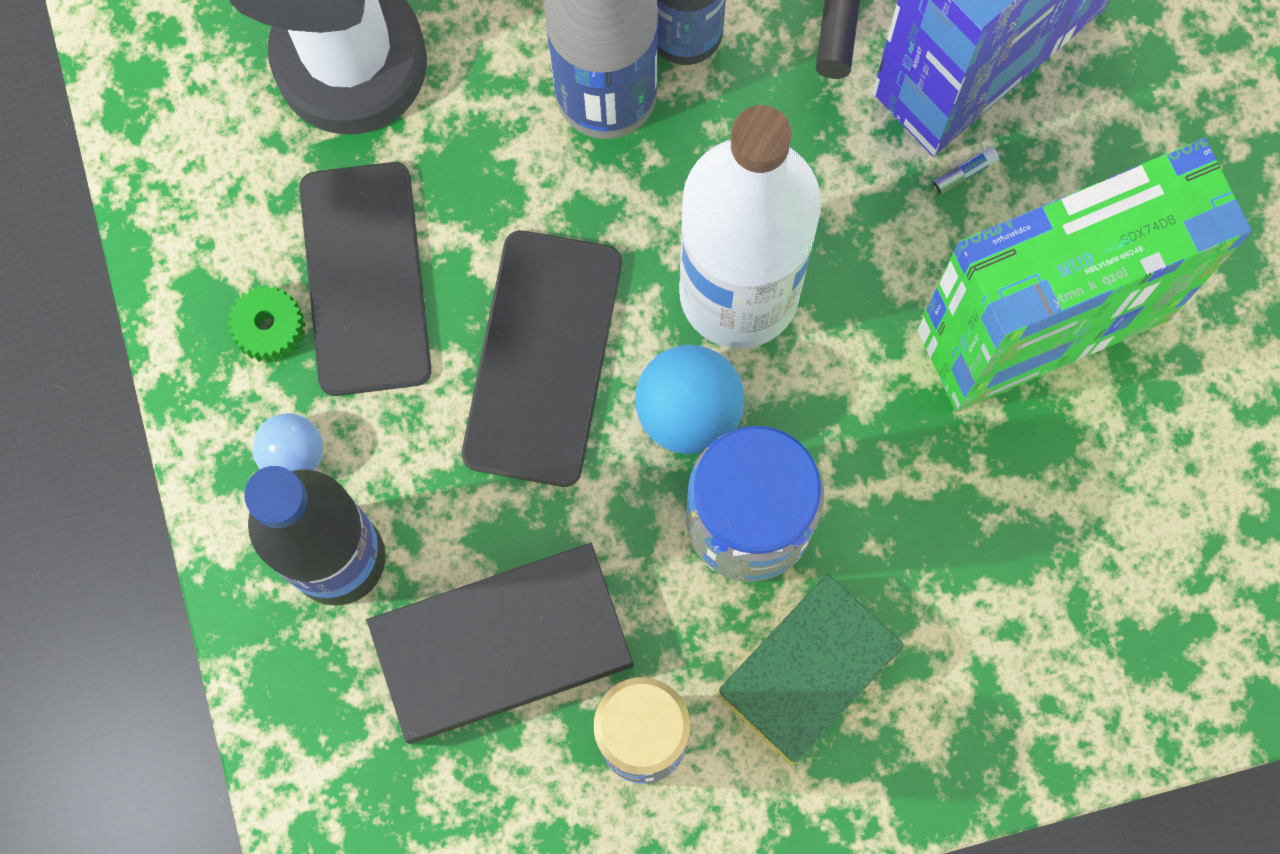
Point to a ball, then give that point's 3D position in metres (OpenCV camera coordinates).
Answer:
(689, 398), at (0.029, -0.017, 1.316)

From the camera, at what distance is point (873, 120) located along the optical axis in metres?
1.419

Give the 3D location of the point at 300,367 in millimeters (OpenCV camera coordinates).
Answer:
(-213, -37, 1389)

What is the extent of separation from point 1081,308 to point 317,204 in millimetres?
493

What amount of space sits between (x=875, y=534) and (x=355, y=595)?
12.63 inches

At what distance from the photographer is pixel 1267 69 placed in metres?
1.423

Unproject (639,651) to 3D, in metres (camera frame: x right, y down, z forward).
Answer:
(0.000, 0.137, 1.352)

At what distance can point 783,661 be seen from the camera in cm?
132.0

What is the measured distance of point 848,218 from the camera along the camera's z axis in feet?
4.612

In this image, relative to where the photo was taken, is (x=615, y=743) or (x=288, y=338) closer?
(x=615, y=743)

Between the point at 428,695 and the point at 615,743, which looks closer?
the point at 615,743

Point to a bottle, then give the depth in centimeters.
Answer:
(313,534), 119.3 centimeters

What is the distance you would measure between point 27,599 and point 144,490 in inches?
6.32

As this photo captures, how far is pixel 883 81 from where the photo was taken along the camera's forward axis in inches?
54.64

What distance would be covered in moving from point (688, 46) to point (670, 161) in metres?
0.074

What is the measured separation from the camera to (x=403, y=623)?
1331 millimetres

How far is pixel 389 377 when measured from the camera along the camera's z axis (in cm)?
137.9

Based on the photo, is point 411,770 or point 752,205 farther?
point 411,770

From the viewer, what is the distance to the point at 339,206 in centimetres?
140.1
